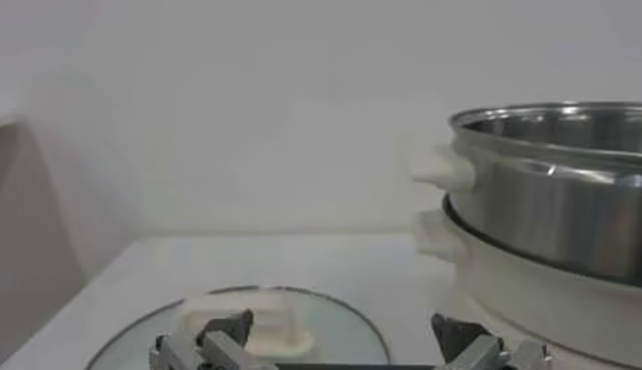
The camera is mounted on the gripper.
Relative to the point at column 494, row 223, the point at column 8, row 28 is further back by 37.0 cm.
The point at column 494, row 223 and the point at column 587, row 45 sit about 49.0 cm from each other.
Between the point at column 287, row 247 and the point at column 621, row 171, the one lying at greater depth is the point at column 287, row 247.
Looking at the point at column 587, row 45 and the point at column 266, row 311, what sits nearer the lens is the point at column 266, row 311.
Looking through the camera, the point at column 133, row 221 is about 75.8 cm away.
